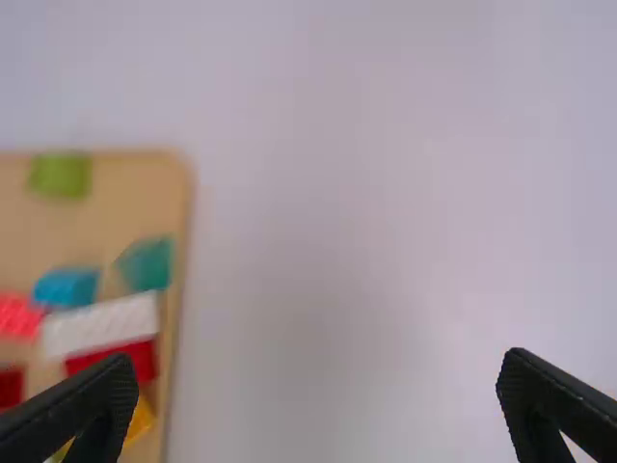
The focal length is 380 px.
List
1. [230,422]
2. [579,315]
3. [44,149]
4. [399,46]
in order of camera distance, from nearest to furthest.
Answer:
[579,315] < [230,422] < [399,46] < [44,149]

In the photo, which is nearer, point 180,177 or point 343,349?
point 343,349

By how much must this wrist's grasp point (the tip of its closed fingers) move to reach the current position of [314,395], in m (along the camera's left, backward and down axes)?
(0.002, -0.176, 0.082)

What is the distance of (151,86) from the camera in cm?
34.1

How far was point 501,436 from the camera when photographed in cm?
24.8

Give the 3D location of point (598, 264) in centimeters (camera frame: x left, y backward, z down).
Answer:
(-19.4, -25.7, 2.0)

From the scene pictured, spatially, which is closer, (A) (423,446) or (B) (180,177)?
(A) (423,446)

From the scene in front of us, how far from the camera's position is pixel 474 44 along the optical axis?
0.300 metres

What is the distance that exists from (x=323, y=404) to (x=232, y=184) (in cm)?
18.4

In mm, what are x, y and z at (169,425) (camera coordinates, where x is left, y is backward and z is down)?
(112, -284, 145)

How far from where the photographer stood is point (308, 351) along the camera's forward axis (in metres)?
0.278

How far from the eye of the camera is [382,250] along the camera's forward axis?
0.926 feet

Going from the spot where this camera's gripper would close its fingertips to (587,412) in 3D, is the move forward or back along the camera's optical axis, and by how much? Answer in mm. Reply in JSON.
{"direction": "back", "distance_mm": 30}

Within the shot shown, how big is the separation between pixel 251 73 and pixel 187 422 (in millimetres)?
289

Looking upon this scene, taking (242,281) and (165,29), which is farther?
(165,29)

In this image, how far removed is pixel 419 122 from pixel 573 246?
143 millimetres

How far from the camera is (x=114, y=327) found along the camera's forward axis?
28.5cm

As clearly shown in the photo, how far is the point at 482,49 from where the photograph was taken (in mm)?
299

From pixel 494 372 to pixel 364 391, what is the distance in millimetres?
89

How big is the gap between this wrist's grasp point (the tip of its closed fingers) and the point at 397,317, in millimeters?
188

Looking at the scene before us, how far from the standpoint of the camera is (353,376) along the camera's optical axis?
10.61 inches

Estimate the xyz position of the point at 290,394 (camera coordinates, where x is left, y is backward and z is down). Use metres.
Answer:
(0.019, -0.274, 0.116)

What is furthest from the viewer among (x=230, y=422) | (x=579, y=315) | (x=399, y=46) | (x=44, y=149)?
(x=44, y=149)

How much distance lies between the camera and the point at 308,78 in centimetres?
31.7

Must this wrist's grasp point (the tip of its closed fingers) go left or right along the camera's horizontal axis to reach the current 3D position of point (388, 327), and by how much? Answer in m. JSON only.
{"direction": "right", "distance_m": 0.051}

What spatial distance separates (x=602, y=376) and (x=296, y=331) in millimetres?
207

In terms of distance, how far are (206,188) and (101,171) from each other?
10.1 centimetres
